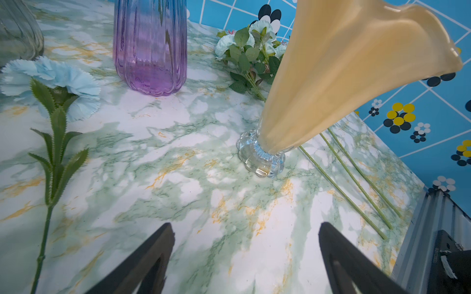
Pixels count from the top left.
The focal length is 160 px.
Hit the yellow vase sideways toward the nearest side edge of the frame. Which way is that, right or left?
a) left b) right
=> b
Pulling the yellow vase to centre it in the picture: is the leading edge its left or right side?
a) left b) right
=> a
